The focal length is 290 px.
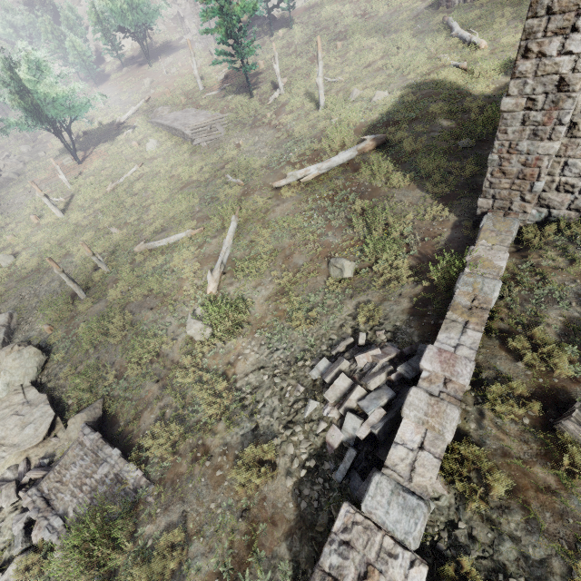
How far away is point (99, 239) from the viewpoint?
18266mm

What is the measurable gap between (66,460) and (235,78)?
36.4m

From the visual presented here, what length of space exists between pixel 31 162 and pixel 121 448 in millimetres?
45500

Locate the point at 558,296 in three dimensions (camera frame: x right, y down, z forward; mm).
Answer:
(6136, 135, 6645)

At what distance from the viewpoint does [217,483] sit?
6484 mm

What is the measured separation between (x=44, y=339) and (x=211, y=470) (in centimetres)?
1100

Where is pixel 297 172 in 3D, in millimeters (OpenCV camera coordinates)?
(313, -5406, 13359)

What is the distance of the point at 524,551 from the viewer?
4.25m

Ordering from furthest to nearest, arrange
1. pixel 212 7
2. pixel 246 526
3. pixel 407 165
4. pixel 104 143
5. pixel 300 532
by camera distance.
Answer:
pixel 104 143 → pixel 212 7 → pixel 407 165 → pixel 246 526 → pixel 300 532

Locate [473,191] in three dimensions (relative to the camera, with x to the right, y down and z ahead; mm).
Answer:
(6572, -3572, 10438)

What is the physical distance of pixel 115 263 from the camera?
1509 centimetres

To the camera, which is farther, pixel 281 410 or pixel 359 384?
pixel 281 410

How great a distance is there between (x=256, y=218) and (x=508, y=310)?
999cm

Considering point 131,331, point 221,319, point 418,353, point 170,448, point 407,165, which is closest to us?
point 418,353

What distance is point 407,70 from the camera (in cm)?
1794

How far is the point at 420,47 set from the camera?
19.9 m

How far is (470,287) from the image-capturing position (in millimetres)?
6902

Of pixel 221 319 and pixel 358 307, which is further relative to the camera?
pixel 221 319

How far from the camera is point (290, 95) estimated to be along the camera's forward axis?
23109 mm

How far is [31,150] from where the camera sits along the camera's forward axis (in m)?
41.0

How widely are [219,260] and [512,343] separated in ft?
31.9

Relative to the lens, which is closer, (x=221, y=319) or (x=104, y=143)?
(x=221, y=319)

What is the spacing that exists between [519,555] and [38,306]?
1974 cm
